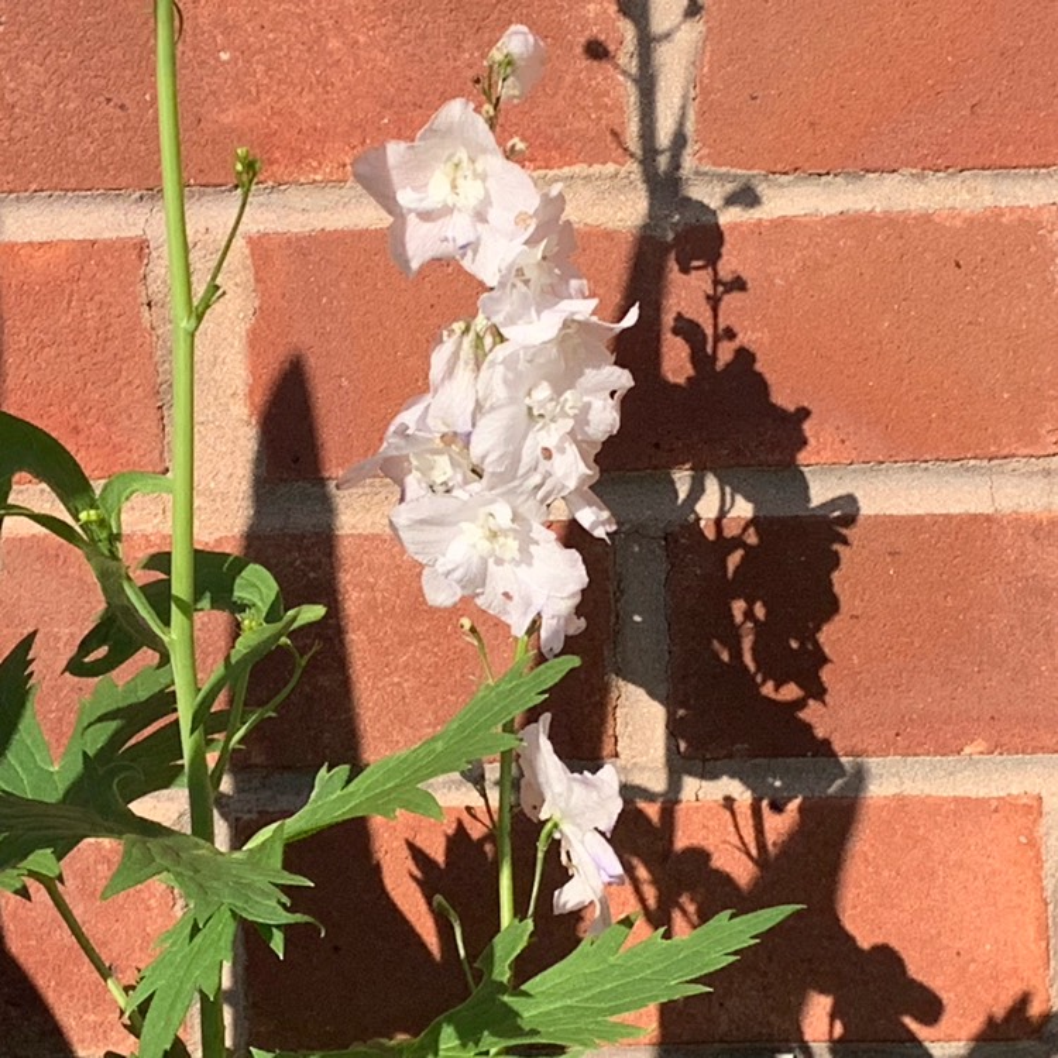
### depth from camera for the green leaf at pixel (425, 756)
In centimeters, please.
about 50.0 centimetres

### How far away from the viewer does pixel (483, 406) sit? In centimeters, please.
about 50.5 centimetres

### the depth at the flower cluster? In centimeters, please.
about 50.3 centimetres

